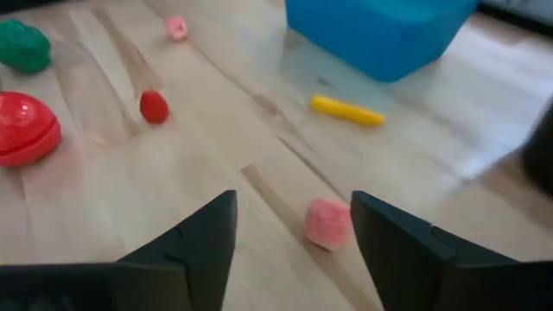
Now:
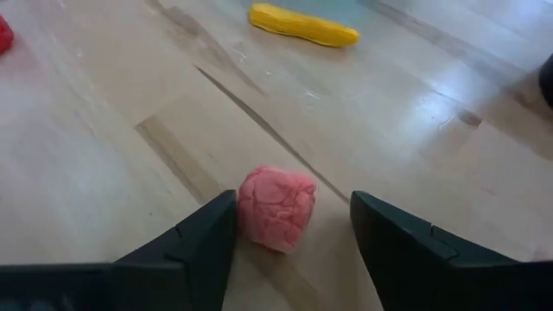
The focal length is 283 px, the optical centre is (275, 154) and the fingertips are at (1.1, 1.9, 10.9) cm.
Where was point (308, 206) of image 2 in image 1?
[347, 222]
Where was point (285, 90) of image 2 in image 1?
[334, 154]
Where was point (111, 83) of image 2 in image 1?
[224, 142]
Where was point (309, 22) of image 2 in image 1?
[351, 109]
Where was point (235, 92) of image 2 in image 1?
[301, 153]
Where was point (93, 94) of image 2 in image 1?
[213, 149]
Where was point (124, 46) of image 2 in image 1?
[230, 119]
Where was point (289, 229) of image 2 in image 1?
[336, 235]
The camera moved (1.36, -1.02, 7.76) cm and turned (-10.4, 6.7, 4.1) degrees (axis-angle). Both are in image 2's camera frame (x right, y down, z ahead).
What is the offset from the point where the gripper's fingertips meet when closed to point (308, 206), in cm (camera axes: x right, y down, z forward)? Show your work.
In image 1: (347, 222)
Lens distortion: small
With the camera's turn undone = (347, 222) rotated by (10.4, -6.7, -4.1) degrees = (314, 165)
Shift in y = 165 - 206 = -41 px
Pixels from centre = 165 - 154 = 11 px
Depth = (focal length * move down - pixels from centre * move ahead) / shift = (283 * (-1.02) - 11 * 7.76) / (-41) = (-288.66 - 85.36) / (-41) = -374.02 / (-41) = 9.1 cm
Right of the camera = (x - centre x) * depth / focal length = (308 - 275) * 9.1 / 283 = 1.1 cm
Down from the camera = (y - centre y) * depth / focal length = (206 - 154) * 9.1 / 283 = 1.7 cm
Offset = (right, down, depth) - fingertips = (1.1, 1.7, 9.1) - (1.1, 1.9, 10.9) = (0.0, -0.2, -1.8) cm
Between the fingers? yes
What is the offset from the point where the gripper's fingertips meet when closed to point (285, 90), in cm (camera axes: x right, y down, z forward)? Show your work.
In image 1: (334, 154)
Lens distortion: small
With the camera's turn undone = (334, 154) rotated by (10.4, -6.7, -4.1) degrees = (299, 99)
Shift in x = 299 - 285 = 14 px
Pixels from centre = 299 - 275 = 24 px
Depth = (focal length * move right - pixels from centre * move ahead) / shift = (283 * 1.36 - 24 * 7.76) / 14 = (384.88 - 186.24) / 14 = 198.64 / 14 = 14.2 cm
Right of the camera = (x - centre x) * depth / focal length = (285 - 275) * 14.2 / 283 = 0.5 cm
Down from the camera = (y - centre y) * depth / focal length = (90 - 154) * 14.2 / 283 = -3.2 cm
Offset = (right, down, depth) - fingertips = (0.5, -3.2, 14.2) - (1.1, 1.9, 10.9) = (-0.6, -5.1, 3.3) cm
Between the fingers? no
